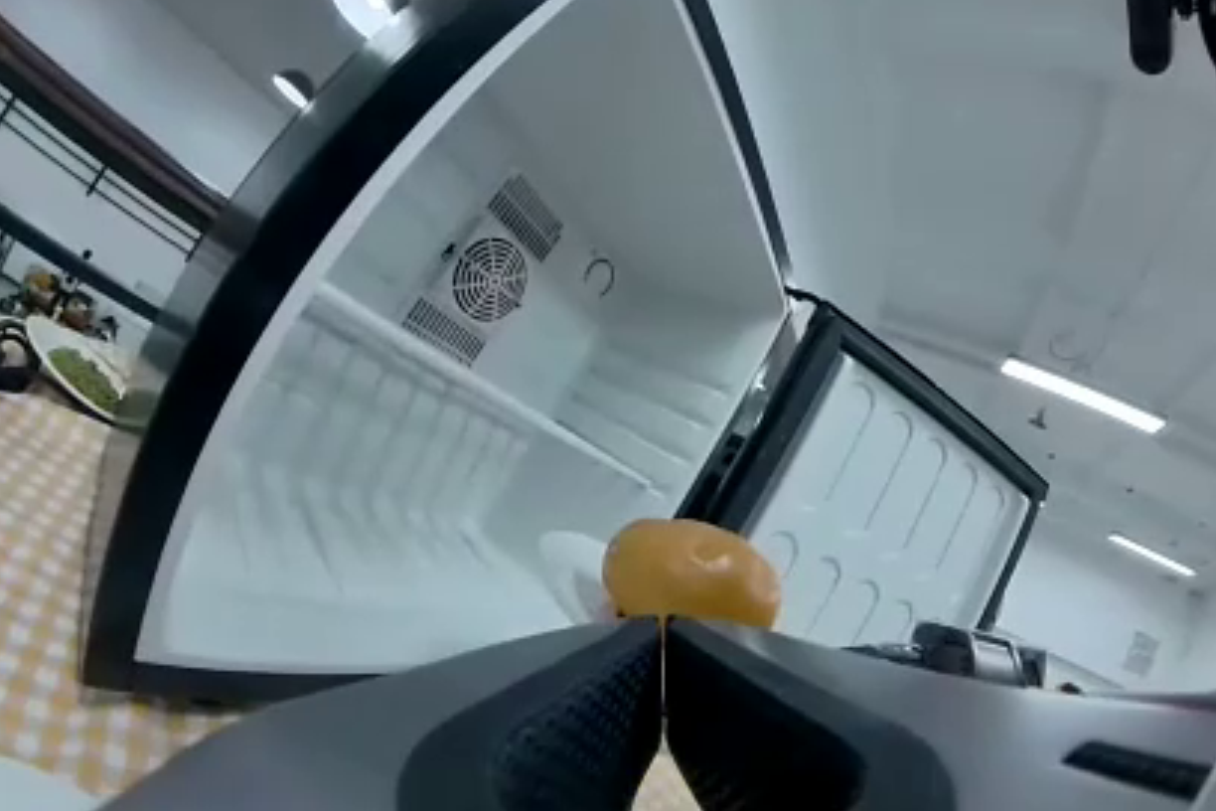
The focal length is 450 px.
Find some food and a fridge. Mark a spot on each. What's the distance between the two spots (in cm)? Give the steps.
Food: at (698, 570), depth ≈ 21.2 cm
Fridge: at (493, 317), depth ≈ 44.4 cm
Offset across the image ≈ 25.1 cm
Depth offset = 44.4 - 21.2 = 23.2 cm
Straight-line distance = sqrt(offset across the image^2 + depth offset^2) = sqrt(25.1^2 + 23.2^2) = 34.2 cm
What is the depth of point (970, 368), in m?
4.183
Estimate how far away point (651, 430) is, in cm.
48.8
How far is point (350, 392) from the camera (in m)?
0.356
